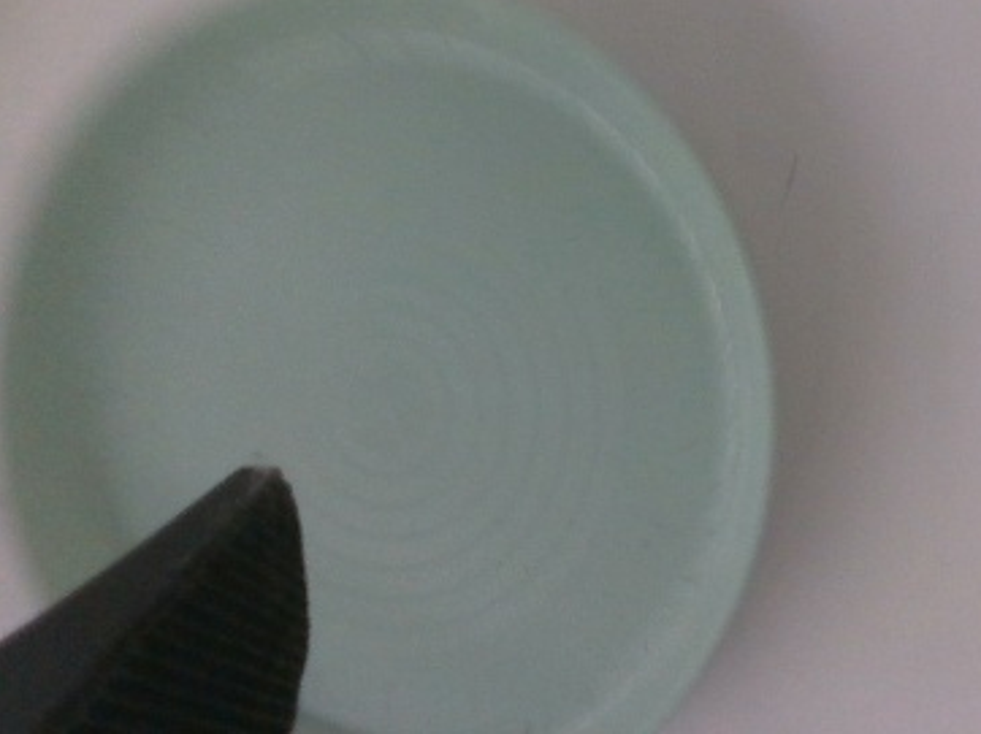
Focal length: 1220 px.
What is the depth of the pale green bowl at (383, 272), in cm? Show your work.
Physical size ~ 17.9 cm
Edges: (6, 354), (765, 354)
Size in pixels = 765 - 6 = 759 px
Depth = focal length * physical size / size in pixels = 1220 * 17.9 / 759 = 28.8 cm
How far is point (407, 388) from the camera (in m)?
0.27
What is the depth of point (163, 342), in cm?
28.6
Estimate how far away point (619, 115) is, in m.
0.26
